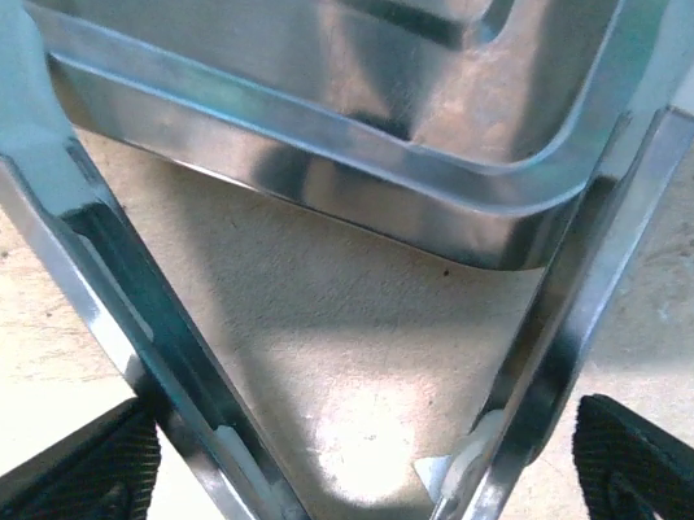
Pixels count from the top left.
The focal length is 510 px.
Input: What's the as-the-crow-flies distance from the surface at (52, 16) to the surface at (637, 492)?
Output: Around 13.7 centimeters
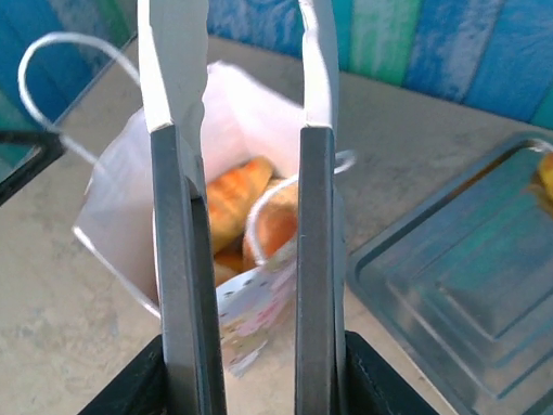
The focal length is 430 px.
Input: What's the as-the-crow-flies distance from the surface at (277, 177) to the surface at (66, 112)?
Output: Around 48.0 centimeters
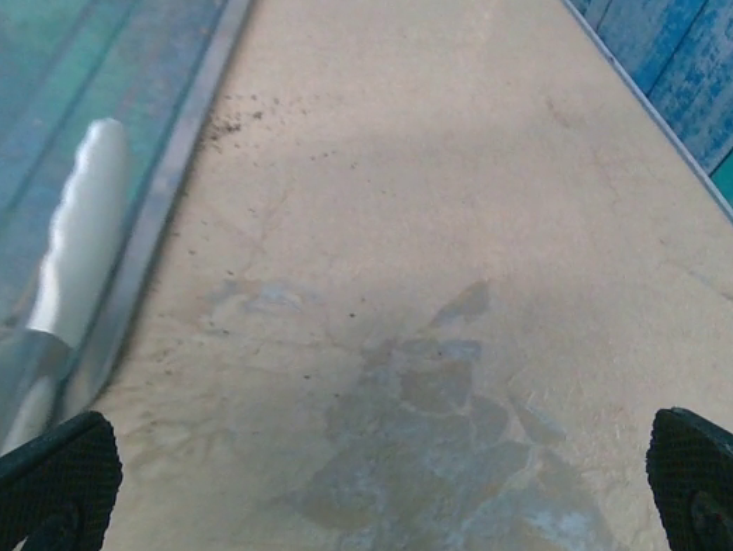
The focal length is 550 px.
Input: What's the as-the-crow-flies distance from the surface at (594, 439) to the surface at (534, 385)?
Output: Around 2.9 centimeters
